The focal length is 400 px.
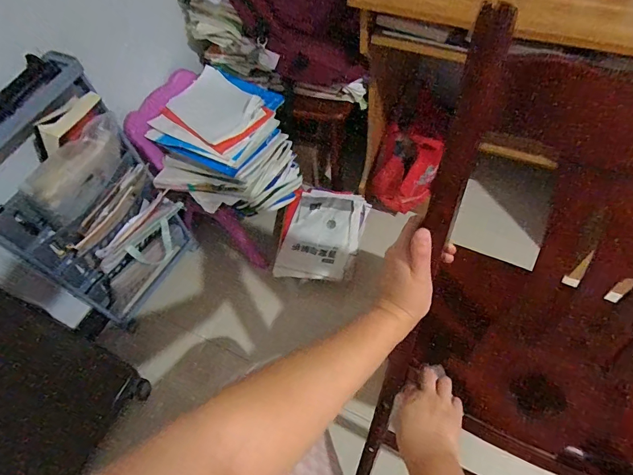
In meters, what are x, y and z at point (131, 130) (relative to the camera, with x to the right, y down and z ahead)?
(-0.483, -0.279, 1.039)

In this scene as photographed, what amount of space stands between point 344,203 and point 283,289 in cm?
34.7

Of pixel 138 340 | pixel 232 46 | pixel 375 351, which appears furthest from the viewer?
pixel 138 340

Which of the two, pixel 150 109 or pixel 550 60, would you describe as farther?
pixel 150 109

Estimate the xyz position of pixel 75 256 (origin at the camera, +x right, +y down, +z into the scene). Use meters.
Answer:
(-0.599, 0.047, 0.987)

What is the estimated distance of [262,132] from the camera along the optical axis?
1.035 meters

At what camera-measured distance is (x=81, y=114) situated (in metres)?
0.793

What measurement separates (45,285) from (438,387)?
3.219ft

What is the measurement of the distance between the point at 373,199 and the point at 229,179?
0.520 metres

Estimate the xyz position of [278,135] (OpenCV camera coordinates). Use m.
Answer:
(-0.103, -0.278, 1.081)

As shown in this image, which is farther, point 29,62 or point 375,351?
point 29,62

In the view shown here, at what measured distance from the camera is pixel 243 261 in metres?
1.312

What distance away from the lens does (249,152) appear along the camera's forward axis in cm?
102.3

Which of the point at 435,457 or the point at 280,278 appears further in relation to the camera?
the point at 280,278

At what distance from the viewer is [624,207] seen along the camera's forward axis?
743 mm

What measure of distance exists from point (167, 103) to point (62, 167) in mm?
408

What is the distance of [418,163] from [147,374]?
1028 mm

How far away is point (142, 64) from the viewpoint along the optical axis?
3.438 feet

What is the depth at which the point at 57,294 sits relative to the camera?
104.6 cm

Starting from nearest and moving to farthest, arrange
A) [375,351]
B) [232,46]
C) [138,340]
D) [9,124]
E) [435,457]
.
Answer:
[375,351]
[435,457]
[9,124]
[232,46]
[138,340]

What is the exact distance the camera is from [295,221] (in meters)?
1.265

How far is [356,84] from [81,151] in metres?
0.675

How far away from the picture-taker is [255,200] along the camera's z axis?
3.489ft
